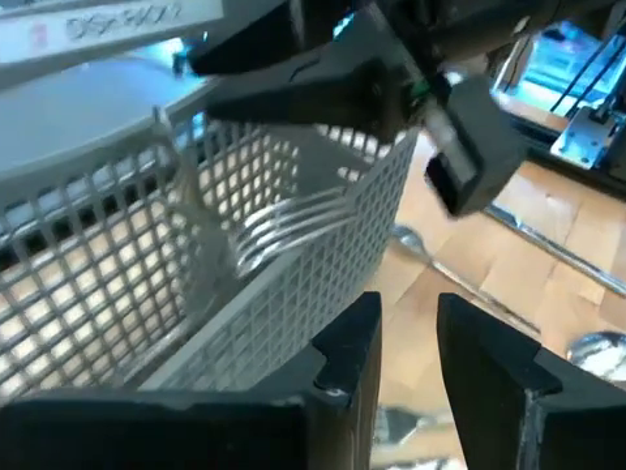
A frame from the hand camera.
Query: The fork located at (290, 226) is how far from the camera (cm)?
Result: Around 20cm.
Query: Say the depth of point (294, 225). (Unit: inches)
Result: Around 8in.
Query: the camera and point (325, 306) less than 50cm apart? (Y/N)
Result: Y.
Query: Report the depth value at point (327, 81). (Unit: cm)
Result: Around 16cm.
